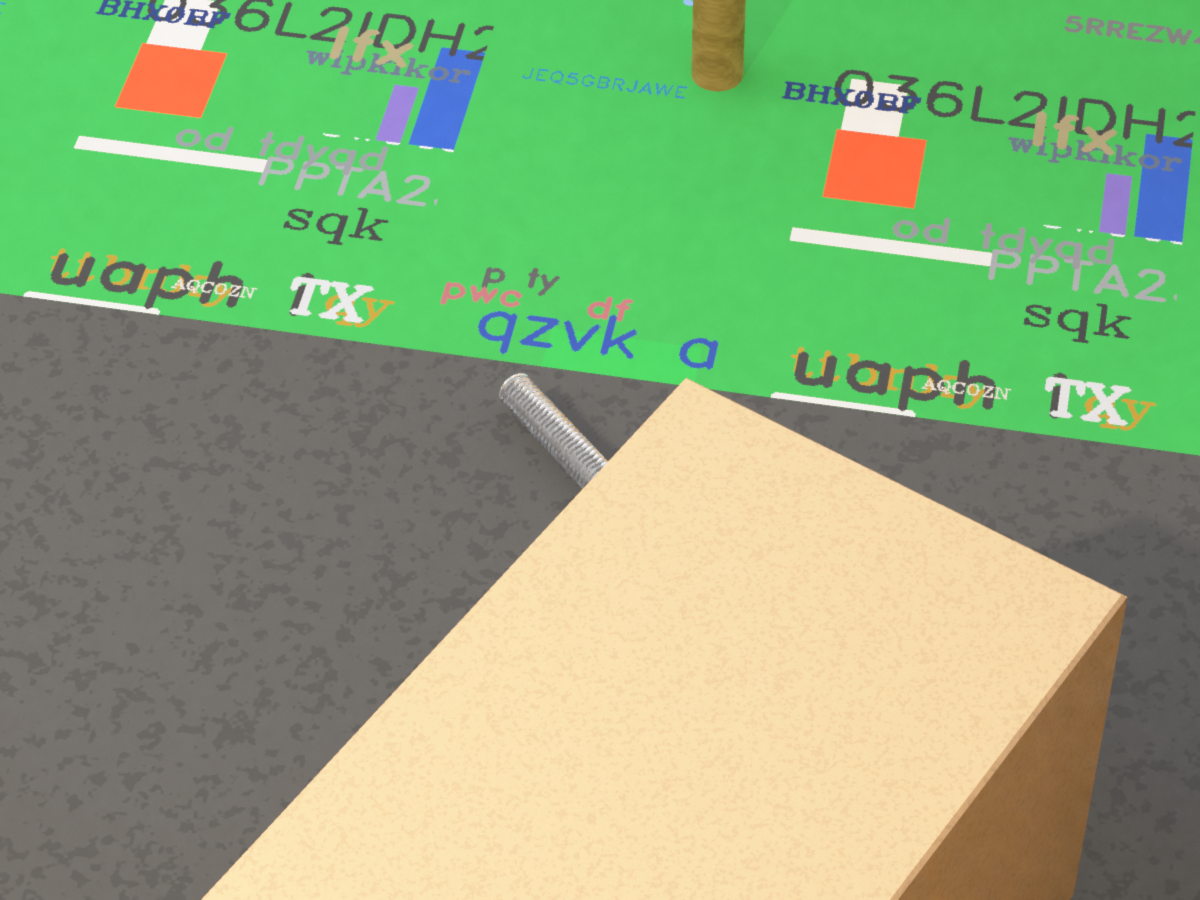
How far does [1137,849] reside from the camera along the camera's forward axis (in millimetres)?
612

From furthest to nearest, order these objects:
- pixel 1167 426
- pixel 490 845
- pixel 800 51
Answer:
pixel 800 51, pixel 1167 426, pixel 490 845

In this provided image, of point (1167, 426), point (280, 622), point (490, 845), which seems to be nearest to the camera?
point (490, 845)

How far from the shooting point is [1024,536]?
0.665 metres

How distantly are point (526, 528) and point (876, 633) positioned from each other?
14.7 cm

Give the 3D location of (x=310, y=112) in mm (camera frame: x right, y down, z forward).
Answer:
(-154, -180, 1722)

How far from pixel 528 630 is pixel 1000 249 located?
45.02 inches

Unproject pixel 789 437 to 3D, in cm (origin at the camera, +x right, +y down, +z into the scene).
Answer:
(3.3, -0.2, 56.3)

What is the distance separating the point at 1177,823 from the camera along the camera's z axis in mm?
616

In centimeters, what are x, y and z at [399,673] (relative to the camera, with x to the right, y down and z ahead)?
(-4.0, 4.4, 64.2)

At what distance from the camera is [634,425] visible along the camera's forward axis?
0.686 meters

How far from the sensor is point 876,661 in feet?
1.738

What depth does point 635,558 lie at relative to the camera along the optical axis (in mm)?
545

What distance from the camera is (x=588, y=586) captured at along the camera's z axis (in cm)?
54.1

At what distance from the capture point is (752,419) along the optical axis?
22.28 inches

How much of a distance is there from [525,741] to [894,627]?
0.065 m

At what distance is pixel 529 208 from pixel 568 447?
3.317ft

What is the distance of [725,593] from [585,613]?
0.93 inches

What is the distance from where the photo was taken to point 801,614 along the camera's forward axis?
1.760 feet

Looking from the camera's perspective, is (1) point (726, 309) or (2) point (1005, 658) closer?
(2) point (1005, 658)

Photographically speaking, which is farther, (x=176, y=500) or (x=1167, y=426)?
(x=1167, y=426)

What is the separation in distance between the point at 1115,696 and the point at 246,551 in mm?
178
